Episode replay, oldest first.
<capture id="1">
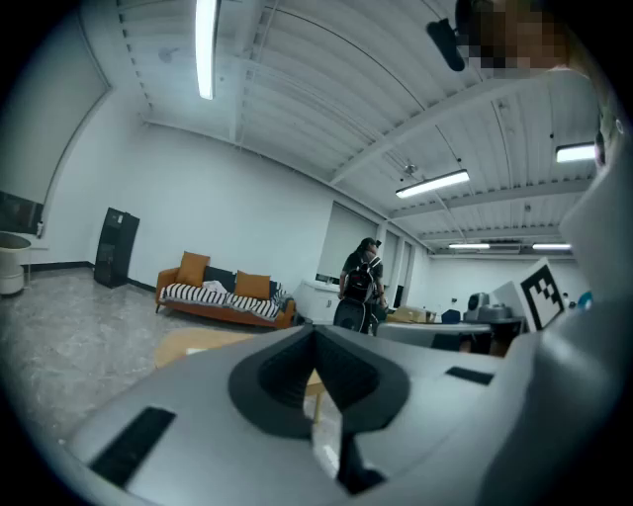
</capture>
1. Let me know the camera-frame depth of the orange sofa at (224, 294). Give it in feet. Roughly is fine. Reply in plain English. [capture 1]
Roughly 6 feet.
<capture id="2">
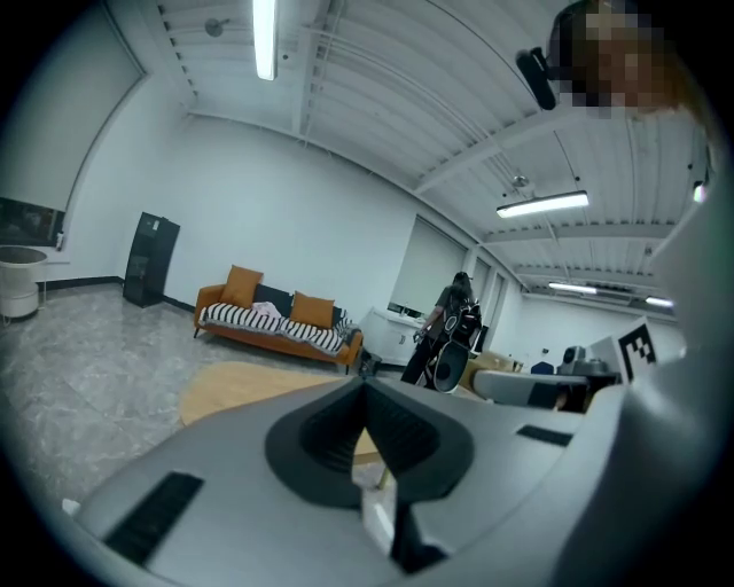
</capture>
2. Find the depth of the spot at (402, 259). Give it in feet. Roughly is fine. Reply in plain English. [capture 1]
13 feet, roughly.
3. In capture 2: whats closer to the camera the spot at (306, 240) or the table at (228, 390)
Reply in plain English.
The table at (228, 390) is closer to the camera.
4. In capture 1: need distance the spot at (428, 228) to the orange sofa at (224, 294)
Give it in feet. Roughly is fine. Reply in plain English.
About 17 feet.
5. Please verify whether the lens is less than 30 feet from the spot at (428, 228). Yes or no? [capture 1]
Yes.
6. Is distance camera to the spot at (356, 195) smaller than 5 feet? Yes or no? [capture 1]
No.
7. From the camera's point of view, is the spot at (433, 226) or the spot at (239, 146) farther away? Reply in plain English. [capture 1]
The spot at (433, 226) is further.
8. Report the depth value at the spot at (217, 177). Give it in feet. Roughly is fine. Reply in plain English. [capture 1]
About 7 feet from the camera.
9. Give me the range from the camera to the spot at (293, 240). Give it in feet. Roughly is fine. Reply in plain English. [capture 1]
Roughly 8 feet from the viewpoint.
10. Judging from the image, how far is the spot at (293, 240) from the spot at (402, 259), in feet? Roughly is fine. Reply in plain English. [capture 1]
approx 11 feet
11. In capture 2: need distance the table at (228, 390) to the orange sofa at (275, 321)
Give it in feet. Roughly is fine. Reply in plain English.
About 4 feet.
